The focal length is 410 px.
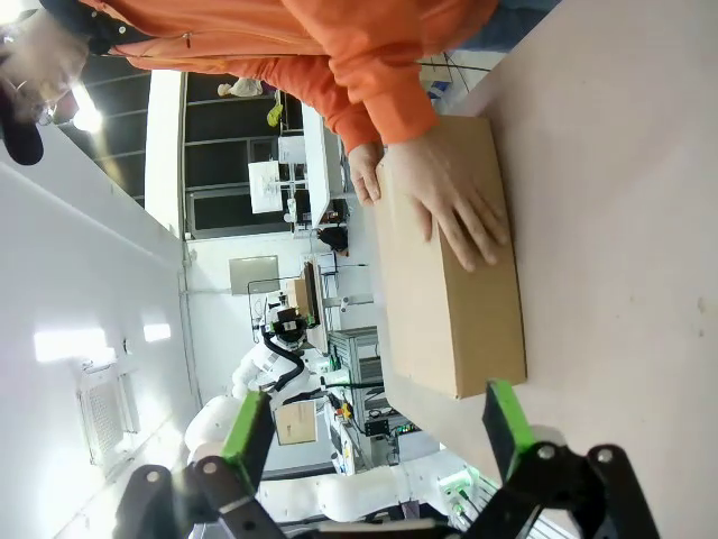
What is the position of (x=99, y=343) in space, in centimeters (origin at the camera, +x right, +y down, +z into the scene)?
(-202.7, 49.8, 268.1)

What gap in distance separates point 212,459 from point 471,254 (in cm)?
40.2

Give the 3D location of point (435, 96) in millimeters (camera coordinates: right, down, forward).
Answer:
(465, -1121, 2292)

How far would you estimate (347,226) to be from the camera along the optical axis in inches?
207.00

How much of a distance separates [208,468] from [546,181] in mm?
427

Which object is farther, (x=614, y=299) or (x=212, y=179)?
(x=212, y=179)

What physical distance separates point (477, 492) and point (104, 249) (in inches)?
128.31

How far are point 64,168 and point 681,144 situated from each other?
3.162m

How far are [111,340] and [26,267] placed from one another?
120.6cm

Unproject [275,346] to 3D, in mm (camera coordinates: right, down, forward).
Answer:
(-229, 183, 1075)

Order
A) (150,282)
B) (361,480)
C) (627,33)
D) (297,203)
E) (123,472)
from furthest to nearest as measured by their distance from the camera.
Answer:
(297,203) → (150,282) → (123,472) → (361,480) → (627,33)

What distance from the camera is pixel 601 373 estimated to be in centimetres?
34.9

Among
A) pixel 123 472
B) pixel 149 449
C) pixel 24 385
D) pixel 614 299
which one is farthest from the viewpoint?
pixel 149 449

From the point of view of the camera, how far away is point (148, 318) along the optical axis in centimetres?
376.7

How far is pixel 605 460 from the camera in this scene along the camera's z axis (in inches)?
3.36

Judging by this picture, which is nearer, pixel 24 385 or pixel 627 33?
pixel 627 33

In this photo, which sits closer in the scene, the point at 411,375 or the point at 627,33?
the point at 627,33

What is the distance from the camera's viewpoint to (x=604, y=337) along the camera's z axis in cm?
34.5

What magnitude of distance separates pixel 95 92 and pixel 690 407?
6824mm

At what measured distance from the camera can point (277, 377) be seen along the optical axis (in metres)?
1.122

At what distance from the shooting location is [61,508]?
166.0cm

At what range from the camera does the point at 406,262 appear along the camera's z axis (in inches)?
22.50

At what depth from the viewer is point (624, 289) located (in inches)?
12.40
